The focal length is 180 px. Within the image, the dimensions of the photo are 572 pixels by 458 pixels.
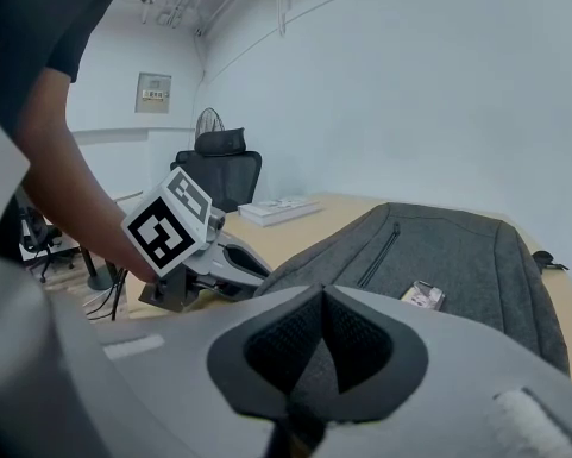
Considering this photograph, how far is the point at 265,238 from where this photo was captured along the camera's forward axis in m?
0.462

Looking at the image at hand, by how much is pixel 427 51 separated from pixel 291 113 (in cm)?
87.8

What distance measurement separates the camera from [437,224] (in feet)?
0.868

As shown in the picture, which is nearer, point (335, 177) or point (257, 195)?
point (335, 177)

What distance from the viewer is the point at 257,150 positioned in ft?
4.697

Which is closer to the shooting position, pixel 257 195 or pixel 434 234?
pixel 434 234

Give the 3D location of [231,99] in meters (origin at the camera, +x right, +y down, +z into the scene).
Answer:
(-0.602, -1.256, 1.522)

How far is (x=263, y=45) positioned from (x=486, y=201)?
1.870 meters

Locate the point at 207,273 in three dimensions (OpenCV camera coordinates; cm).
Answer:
(-7.8, 4.4, 17.9)

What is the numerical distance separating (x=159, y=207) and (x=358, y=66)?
1064 millimetres

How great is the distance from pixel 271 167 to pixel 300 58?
2.663ft

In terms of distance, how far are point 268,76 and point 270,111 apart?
0.296 meters

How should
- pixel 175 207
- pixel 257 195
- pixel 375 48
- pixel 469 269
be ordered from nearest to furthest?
pixel 175 207 < pixel 469 269 < pixel 375 48 < pixel 257 195

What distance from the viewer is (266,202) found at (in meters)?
0.674

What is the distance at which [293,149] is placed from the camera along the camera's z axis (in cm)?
114.7

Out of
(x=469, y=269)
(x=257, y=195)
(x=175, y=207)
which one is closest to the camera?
(x=175, y=207)

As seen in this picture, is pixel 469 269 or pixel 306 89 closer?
pixel 469 269

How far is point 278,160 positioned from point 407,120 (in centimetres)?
90.8

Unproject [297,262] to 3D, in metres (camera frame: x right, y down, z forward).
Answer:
(0.015, 0.046, 0.246)

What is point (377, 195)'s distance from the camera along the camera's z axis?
0.826 metres

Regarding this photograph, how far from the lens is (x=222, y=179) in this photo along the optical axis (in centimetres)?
101.2

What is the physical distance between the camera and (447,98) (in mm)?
429

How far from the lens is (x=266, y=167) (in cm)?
139.8
